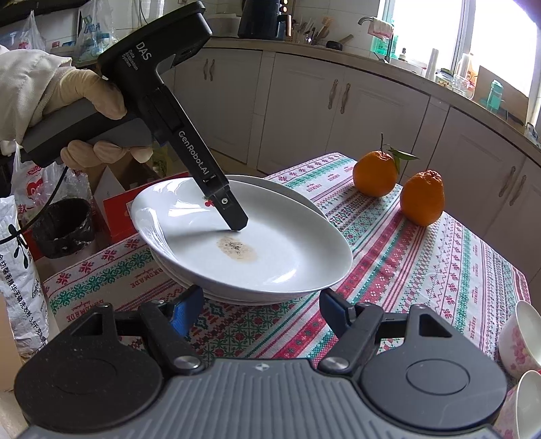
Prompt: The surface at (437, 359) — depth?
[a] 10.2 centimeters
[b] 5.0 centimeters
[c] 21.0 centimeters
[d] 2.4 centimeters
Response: [b] 5.0 centimeters

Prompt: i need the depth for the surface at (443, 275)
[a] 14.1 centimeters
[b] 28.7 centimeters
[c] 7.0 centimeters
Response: [b] 28.7 centimeters

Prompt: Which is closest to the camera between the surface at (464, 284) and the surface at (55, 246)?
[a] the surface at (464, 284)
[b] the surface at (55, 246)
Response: [a] the surface at (464, 284)

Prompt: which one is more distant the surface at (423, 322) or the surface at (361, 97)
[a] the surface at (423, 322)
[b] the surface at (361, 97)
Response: [b] the surface at (361, 97)

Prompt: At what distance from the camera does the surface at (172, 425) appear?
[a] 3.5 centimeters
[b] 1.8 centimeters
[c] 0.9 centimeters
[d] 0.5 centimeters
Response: [a] 3.5 centimeters

